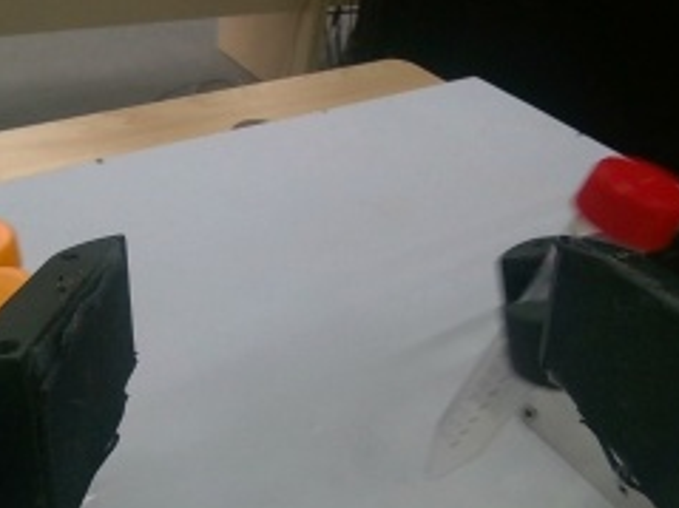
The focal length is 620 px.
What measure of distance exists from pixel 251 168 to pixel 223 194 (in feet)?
0.13

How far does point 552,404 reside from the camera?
288mm

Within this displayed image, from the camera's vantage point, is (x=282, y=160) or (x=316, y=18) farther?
(x=316, y=18)

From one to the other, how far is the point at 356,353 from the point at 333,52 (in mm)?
1715

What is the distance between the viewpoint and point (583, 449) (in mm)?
280

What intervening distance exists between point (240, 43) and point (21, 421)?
2298mm

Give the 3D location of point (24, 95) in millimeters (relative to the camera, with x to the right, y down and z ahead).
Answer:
(-985, -498, 1839)

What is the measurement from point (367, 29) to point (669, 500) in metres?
1.53

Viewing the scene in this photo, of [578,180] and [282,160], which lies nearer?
[282,160]

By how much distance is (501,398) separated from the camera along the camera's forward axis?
0.17m

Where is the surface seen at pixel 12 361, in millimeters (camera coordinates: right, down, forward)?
(-35, 11, 62)

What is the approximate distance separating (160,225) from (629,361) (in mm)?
323

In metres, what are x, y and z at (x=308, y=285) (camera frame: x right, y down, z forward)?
(-0.019, 0.018, 0.353)

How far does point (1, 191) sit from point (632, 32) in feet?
3.52

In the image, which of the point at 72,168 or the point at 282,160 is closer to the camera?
the point at 72,168

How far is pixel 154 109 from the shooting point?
0.53m

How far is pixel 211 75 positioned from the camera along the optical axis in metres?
2.17

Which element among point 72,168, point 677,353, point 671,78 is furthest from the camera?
point 671,78

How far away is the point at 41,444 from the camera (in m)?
0.07

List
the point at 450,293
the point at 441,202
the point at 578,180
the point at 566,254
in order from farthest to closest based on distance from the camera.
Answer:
the point at 578,180 > the point at 441,202 > the point at 450,293 > the point at 566,254

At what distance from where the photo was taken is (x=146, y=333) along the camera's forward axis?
0.989 ft

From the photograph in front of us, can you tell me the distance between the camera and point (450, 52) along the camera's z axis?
1452 millimetres

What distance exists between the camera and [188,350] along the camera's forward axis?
298mm
